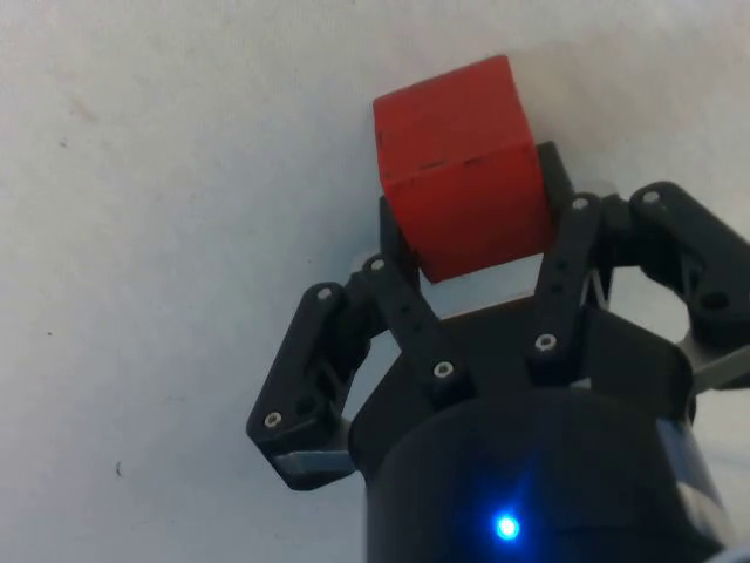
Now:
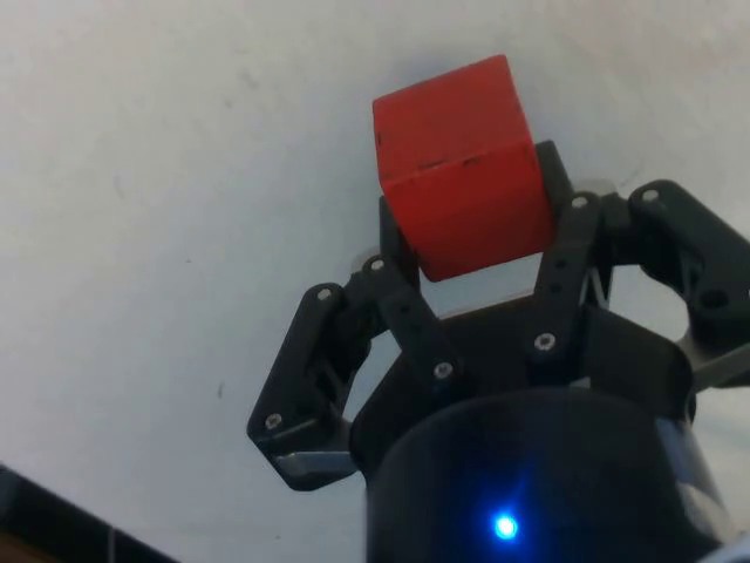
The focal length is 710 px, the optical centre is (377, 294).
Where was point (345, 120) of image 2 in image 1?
[220, 154]
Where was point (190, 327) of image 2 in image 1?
[68, 407]
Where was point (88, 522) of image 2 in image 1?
out of view
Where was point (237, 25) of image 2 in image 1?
[55, 45]
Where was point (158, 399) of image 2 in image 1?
[47, 485]
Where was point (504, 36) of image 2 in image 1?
[409, 38]
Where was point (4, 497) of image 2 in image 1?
out of view
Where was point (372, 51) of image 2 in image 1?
[241, 67]
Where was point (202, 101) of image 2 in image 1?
[27, 145]
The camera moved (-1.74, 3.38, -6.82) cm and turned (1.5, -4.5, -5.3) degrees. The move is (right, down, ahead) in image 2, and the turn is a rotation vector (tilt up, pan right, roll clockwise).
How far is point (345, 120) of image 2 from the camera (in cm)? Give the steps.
Same point in image 1: (220, 154)
Lens distortion: small
With the camera's turn undone = (220, 154) rotated by (-1.5, 4.5, 5.3) degrees = (291, 164)
Disparity in x = 291 − 345 = -54 px
Pixels from centre = 291 − 377 = -86 px
Depth = (focal length × move right − pixels from centre × move ahead) / disparity = (710 × (-1.74) − (-86) × (-6.82)) / (-54) = (-1235.4 − 586.52) / (-54) = -1821.92 / (-54) = 33.7 cm
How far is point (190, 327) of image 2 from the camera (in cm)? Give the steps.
Same point in image 1: (68, 407)
Lens distortion: small
With the camera's turn undone = (68, 407) rotated by (-1.5, 4.5, 5.3) degrees = (122, 397)
Disparity in y = 397 − 327 = 70 px
Pixels from centre = 397 − 294 = 103 px
Depth = (focal length × move down − pixels from centre × move ahead) / disparity = (710 × 3.38 − 103 × (-6.82)) / 70 = (2399.8 − (-702.46)) / 70 = 3102.26 / 70 = 44.3 cm
